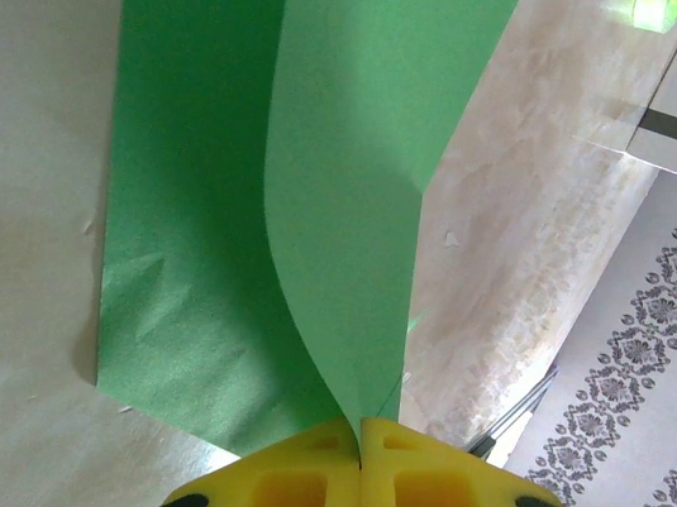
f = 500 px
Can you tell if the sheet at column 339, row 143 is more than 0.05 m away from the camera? Yes.
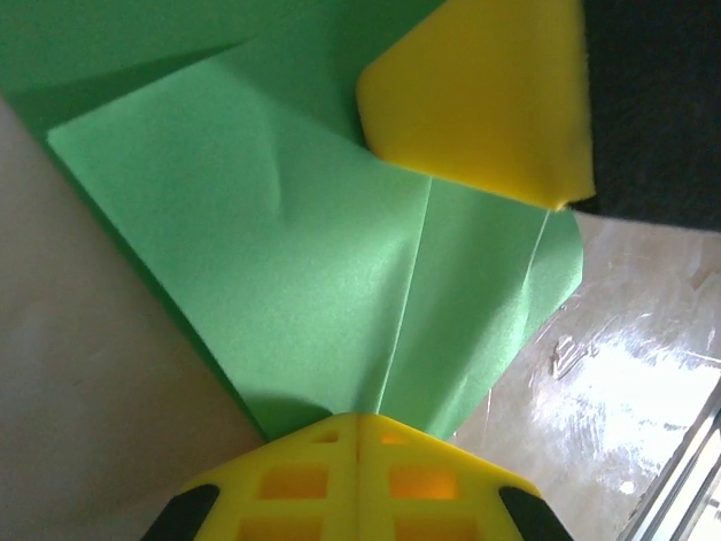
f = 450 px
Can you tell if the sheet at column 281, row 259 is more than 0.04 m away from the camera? Yes.
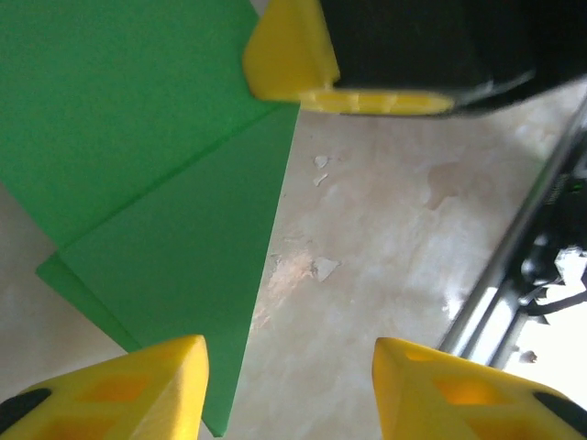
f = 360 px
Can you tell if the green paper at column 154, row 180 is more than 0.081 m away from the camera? Yes.
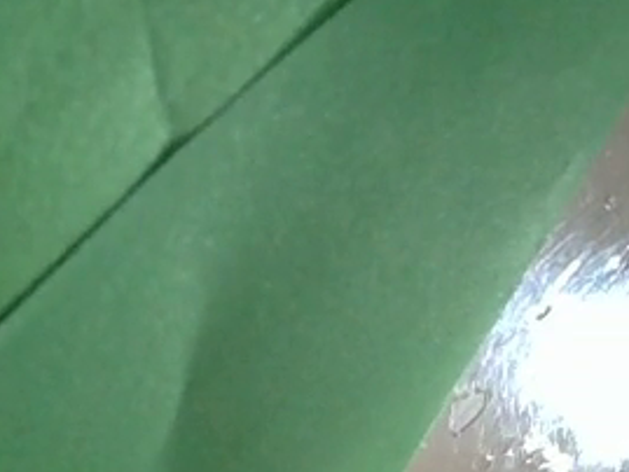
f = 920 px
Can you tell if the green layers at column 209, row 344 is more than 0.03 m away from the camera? Yes.
